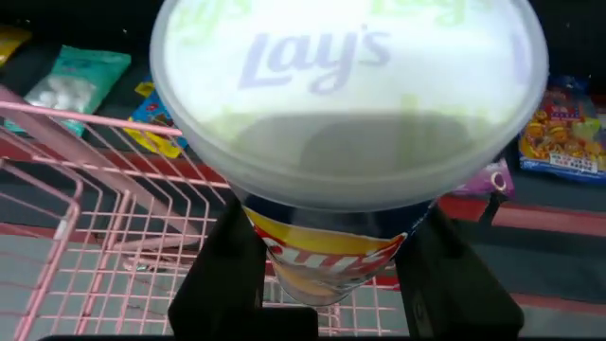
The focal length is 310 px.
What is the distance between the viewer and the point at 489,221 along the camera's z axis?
515 mm

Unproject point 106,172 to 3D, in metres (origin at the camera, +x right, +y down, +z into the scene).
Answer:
(-0.241, -0.004, 0.385)

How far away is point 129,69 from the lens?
23.81 inches

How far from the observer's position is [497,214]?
0.507 meters

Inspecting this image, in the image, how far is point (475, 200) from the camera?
1.628 ft

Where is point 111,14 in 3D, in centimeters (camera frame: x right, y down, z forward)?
(-36.0, -30.9, 58.8)

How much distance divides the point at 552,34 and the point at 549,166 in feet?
0.822

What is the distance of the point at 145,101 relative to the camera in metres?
0.543

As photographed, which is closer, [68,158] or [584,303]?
[68,158]

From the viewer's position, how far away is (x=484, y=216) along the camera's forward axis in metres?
0.516

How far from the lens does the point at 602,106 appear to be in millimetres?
602

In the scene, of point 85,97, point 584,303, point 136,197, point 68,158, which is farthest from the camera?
point 584,303

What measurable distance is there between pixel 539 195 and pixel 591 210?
80mm

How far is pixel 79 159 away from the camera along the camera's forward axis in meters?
0.357

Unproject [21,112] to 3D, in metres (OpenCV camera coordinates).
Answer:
(-0.262, -0.060, 0.291)

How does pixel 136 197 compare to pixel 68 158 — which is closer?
pixel 68 158

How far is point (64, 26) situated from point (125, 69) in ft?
0.527

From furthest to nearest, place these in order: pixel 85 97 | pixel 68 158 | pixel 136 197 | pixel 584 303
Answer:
1. pixel 584 303
2. pixel 85 97
3. pixel 136 197
4. pixel 68 158

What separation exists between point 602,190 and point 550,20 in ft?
0.996

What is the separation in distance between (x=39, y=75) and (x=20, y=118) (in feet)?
1.319

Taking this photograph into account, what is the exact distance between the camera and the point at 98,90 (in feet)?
1.815

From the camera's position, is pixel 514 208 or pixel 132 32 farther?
pixel 132 32

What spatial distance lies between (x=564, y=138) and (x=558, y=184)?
0.083 metres
